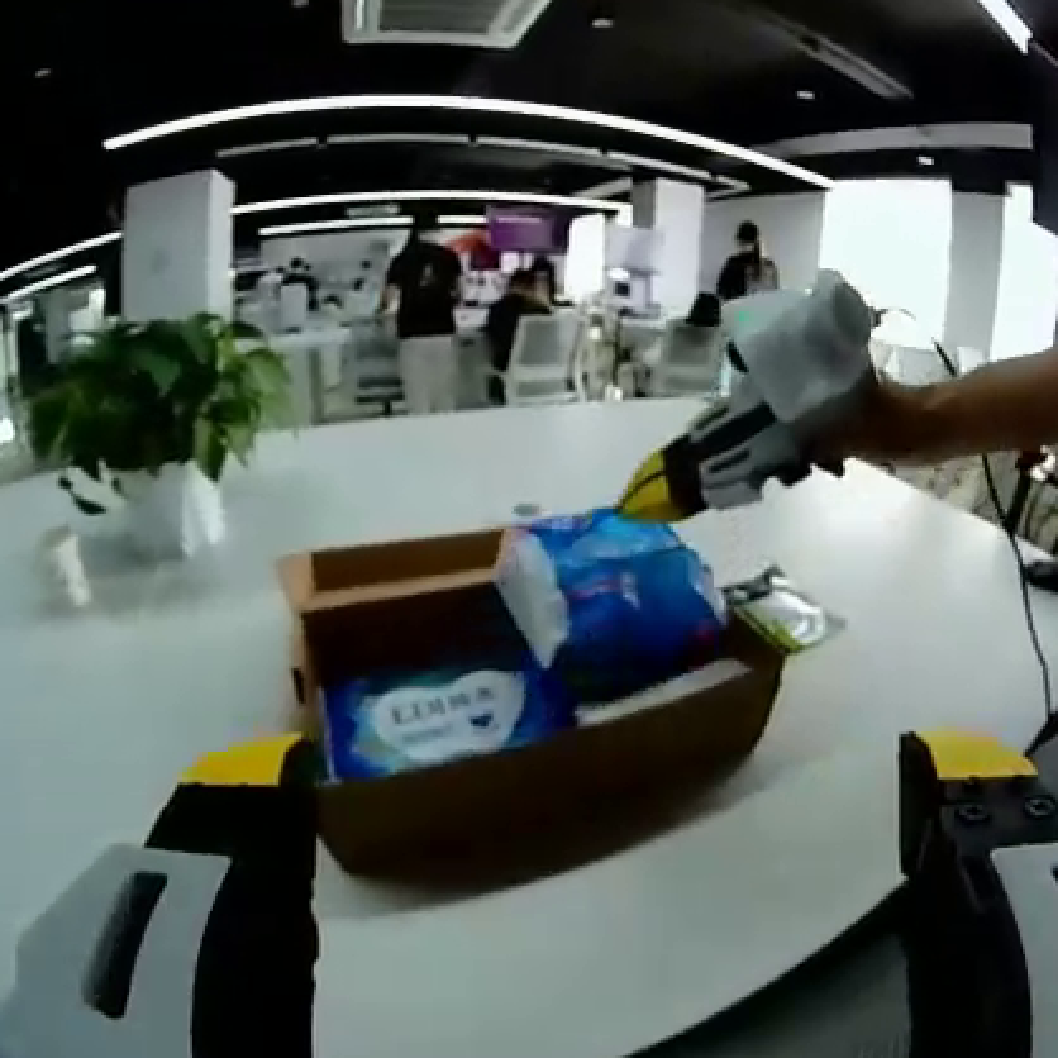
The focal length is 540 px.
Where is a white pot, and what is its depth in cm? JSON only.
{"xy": [173, 507], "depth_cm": 48.5}
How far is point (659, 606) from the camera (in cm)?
31.5
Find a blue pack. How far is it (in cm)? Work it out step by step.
Pixel: (618, 608)
Edge pixels: (521, 635), (697, 557)
Span in pixels = √((697 − 521)² + (635 − 557)²) = 193 px
Physical span ≈ 11.8 cm
Distance from the camera = focal length × physical span ÷ span in pixels = 540 × 11.8 ÷ 193 = 33.0 cm
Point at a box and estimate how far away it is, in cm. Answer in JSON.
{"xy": [416, 603], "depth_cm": 35.6}
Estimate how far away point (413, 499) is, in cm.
72.2
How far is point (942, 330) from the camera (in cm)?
429.6
